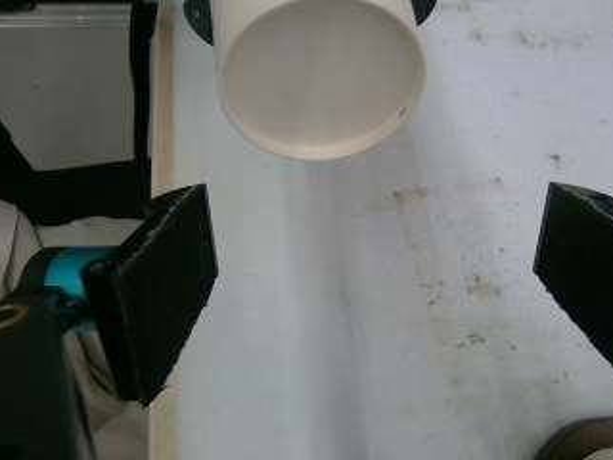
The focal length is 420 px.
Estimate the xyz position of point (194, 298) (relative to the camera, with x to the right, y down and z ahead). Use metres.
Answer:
(-0.024, 0.015, 0.093)

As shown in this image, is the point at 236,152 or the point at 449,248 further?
the point at 236,152

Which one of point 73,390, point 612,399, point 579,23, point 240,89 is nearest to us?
point 73,390

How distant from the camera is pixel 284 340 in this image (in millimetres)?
228

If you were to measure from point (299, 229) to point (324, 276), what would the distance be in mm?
35

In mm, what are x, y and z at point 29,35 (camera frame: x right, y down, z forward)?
(-814, -575, 1298)

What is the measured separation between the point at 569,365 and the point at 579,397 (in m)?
0.017

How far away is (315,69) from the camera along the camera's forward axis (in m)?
0.104

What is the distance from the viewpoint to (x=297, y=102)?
11.1cm

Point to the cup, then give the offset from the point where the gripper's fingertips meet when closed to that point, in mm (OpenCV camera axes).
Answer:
(318, 68), offset (-15, -47, -8)

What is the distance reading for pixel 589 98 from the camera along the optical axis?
300mm

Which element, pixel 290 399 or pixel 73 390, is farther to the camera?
pixel 290 399

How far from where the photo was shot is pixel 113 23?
4.311 feet

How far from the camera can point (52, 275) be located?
0.255 ft

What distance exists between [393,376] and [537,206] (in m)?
0.147

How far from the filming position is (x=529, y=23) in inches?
13.29

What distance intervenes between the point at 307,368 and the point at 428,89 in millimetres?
218

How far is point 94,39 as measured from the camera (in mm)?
1287
